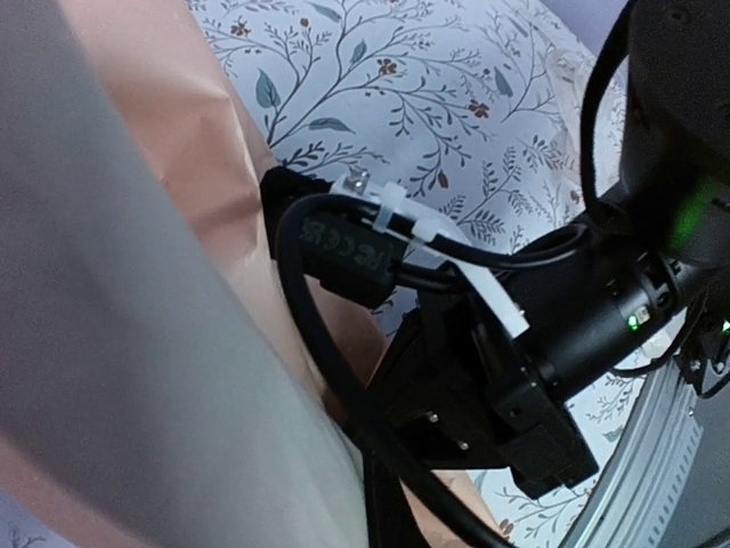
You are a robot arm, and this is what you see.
Q: Report the point-to-point distance between the surface at column 467, row 371 and the surface at column 561, row 33. In cm, please. Round it.
A: 44 cm
Q: Compute the depth of the surface at column 373, row 93 in camera coordinates. In cm, please. Round it.
A: 24 cm
Q: How far from the surface at column 514, row 140 is the surface at column 687, row 199, in cm? Round it.
A: 23 cm
Q: If I'm looking through this camera, how far away is the surface at column 324, row 200, in cm? Round it.
A: 11 cm
